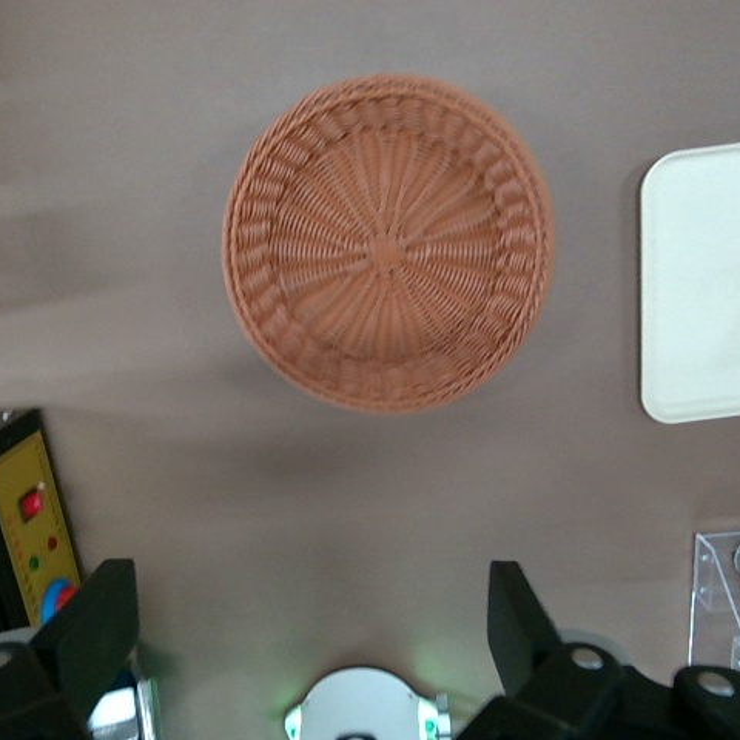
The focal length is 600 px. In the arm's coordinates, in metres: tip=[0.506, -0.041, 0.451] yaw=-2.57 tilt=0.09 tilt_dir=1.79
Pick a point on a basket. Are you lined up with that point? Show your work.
Basket: pixel (389, 242)
Spot straight below the gripper: (360, 320)
Offset right in the image ~ 0.027 m
Offset up in the image ~ 0.074 m
Image right, in the arm's axes = (cos(yaw), sin(yaw)) = (cos(-2.57), sin(-2.57)) = (-0.841, -0.541)
Image up, in the arm's axes = (-sin(yaw), cos(yaw)) = (0.541, -0.841)
Move = offset right * image right + offset up * image up = 0.027 * (-0.841, -0.541) + 0.074 * (0.541, -0.841) = (0.017, -0.077) m
Target = tip + move = (0.506, -0.041) + (0.017, -0.077) = (0.523, -0.118) m
Distance to move = sqrt(0.017**2 + (-0.077)**2) = 0.079 m
Lined up (within 0.02 m)? 0.079 >= 0.02, so no
